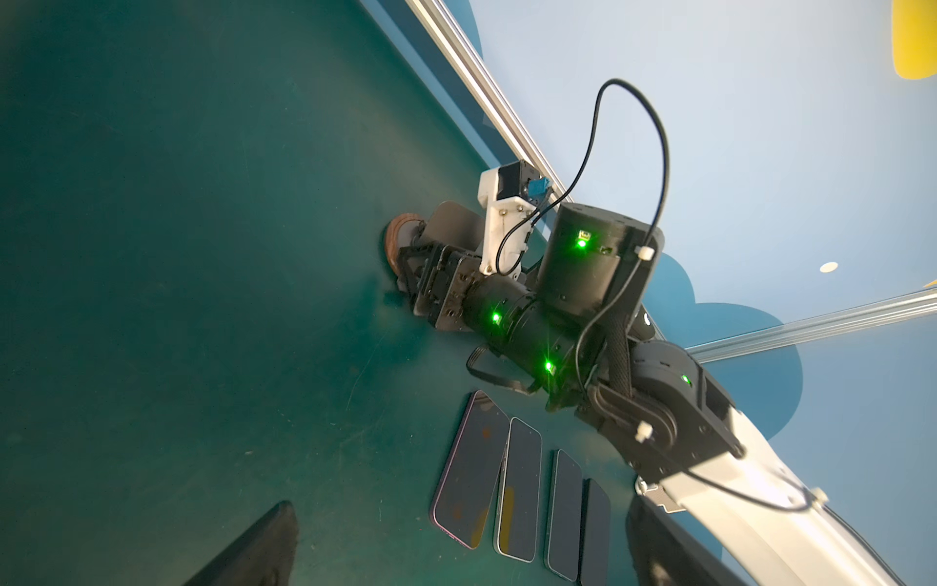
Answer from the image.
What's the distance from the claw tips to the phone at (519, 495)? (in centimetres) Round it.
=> 34 centimetres
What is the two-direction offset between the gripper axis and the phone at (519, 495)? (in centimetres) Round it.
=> right: 7 centimetres, down: 27 centimetres
